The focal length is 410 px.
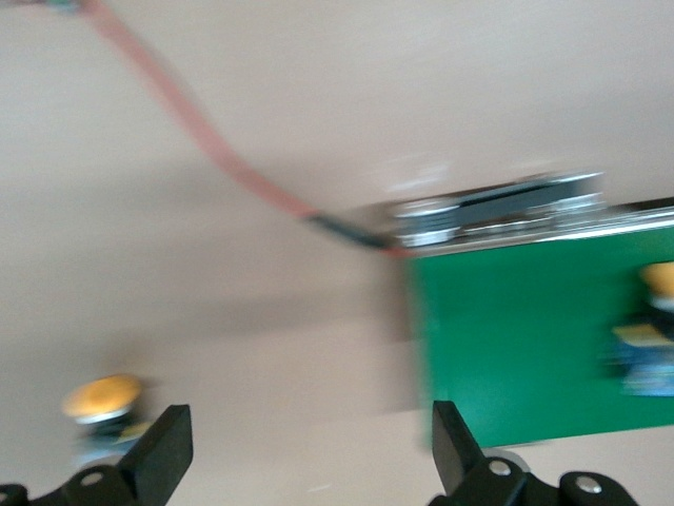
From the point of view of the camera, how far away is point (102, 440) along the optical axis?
1.085ft

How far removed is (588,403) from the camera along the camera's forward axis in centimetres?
26.8

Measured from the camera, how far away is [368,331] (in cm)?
33.1

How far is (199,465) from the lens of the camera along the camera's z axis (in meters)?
0.379

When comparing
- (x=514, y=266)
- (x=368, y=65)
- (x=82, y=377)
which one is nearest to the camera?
(x=514, y=266)

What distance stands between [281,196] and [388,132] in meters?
0.086

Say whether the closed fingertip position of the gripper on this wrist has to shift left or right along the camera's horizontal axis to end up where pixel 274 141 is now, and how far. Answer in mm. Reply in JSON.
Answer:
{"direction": "left", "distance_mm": 35}

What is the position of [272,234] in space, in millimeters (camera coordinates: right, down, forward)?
(-50, -17, 301)

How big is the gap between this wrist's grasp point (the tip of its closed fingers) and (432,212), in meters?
0.127

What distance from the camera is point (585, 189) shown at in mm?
256

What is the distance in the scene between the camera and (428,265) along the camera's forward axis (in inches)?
9.39

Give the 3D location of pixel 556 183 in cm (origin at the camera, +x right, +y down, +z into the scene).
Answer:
(13.4, -4.5, 25.1)

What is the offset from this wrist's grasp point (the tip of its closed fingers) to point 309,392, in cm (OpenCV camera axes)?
(-1.7, 5.4, 18.7)

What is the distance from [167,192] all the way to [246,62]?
10.5 centimetres

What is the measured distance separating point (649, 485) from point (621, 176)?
315mm

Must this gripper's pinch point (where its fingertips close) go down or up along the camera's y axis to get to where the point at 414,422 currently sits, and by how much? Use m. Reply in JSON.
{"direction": "down", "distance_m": 0.085}

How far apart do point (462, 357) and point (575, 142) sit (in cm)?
16.8

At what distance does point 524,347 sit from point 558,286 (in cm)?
4.4

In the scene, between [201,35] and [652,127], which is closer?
[201,35]

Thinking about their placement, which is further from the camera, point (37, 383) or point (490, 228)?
point (37, 383)

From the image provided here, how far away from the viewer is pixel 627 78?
267mm

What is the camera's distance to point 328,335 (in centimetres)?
33.2

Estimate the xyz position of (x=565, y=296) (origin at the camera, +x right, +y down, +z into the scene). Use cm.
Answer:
(13.5, 2.4, 24.4)

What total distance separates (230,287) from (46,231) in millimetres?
138

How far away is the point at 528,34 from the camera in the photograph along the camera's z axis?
0.844 ft

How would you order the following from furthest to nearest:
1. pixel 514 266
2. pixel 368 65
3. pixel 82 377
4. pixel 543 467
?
pixel 543 467, pixel 82 377, pixel 368 65, pixel 514 266
